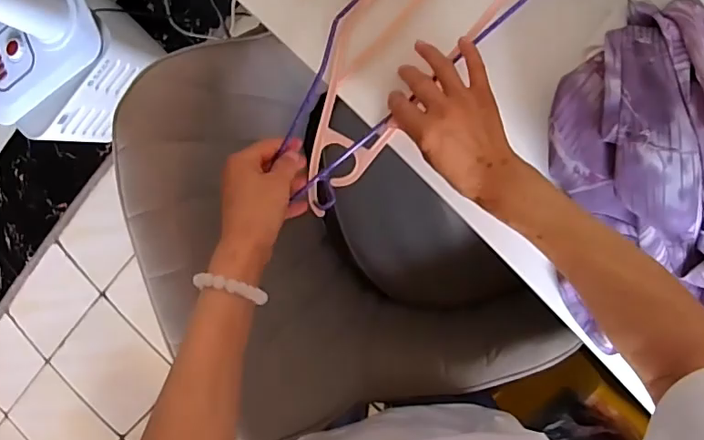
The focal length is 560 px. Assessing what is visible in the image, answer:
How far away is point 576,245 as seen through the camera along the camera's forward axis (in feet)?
1.290

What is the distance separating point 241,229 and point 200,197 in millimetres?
102

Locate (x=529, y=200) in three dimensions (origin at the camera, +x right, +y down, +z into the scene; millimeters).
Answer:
(139, -14, 424)

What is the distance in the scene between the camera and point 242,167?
45.8cm

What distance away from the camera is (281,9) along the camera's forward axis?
1.679 feet

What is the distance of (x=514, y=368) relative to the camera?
2.311ft

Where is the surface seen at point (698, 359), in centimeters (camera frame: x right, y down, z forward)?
(23.5, 9.9, 31.9)

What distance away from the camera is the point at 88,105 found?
1.001 metres

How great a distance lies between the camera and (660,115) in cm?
42.6

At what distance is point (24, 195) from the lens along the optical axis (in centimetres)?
132.3

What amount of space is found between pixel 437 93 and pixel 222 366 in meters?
0.276

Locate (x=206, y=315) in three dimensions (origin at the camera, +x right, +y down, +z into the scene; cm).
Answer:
(-10.5, 7.0, 39.2)

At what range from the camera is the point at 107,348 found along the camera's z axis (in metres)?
1.362

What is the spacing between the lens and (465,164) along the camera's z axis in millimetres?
442
